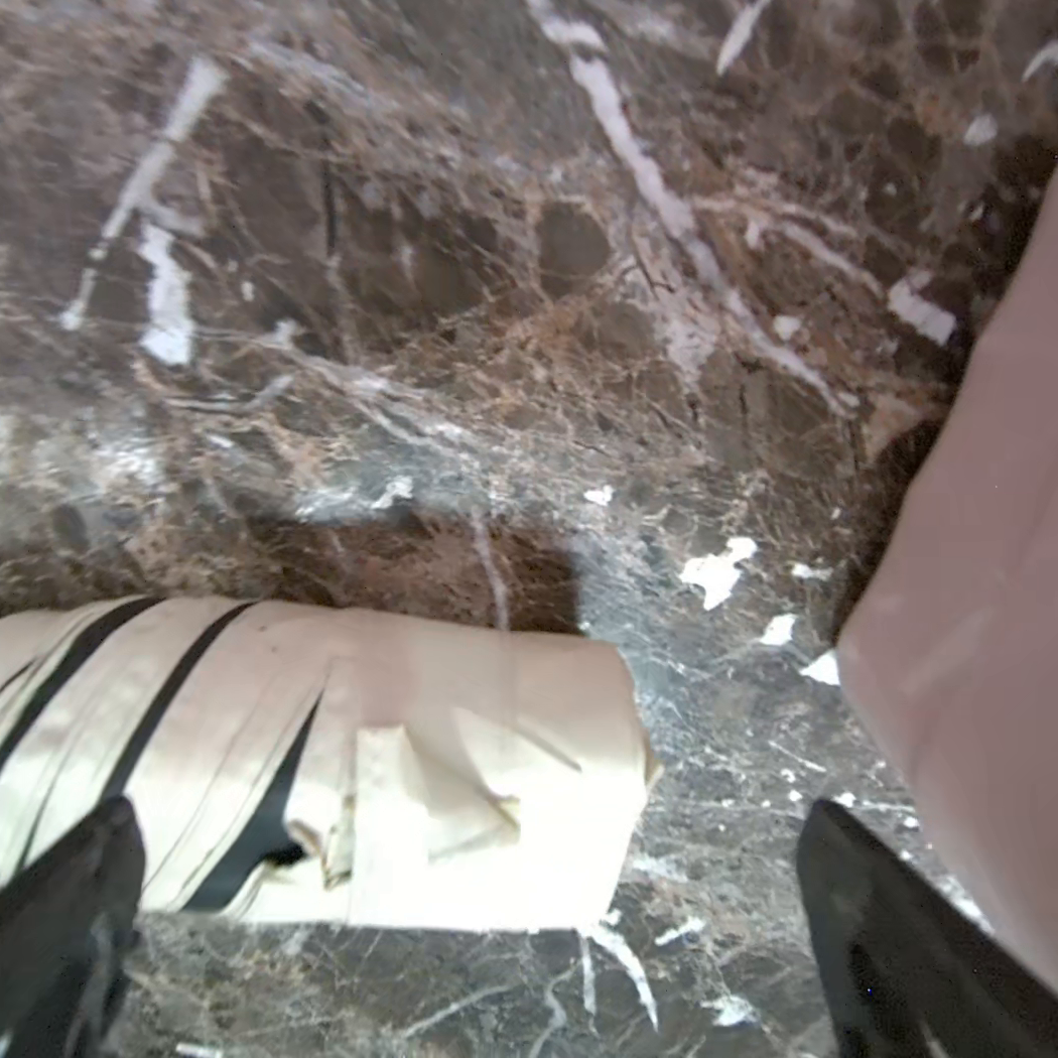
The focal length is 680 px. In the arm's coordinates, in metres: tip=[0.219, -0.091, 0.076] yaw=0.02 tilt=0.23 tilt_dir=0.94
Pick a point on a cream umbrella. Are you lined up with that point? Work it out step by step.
Cream umbrella: pixel (412, 738)
Where the gripper would land: (446, 710)
Offset right in the picture: about -0.006 m
Offset up in the picture: about -0.002 m
Picture right, in the arm's axes = (cos(yaw), sin(yaw)) = (cos(0.02), sin(0.02)) = (1.000, 0.020)
Picture up, in the arm's axes = (-sin(yaw), cos(yaw)) = (-0.020, 1.000)
Move = offset right * picture right + offset up * picture up = -0.006 * (1.000, 0.020) + (-0.002) * (-0.020, 1.000) = (-0.006, -0.002) m
New position = tip + move = (0.219, -0.091) + (-0.006, -0.002) = (0.213, -0.093) m
Length of the move = sqrt((-0.006)^2 + (-0.002)^2) = 0.006 m
Lined up (within 0.02 m)? 0.006 < 0.02, so yes
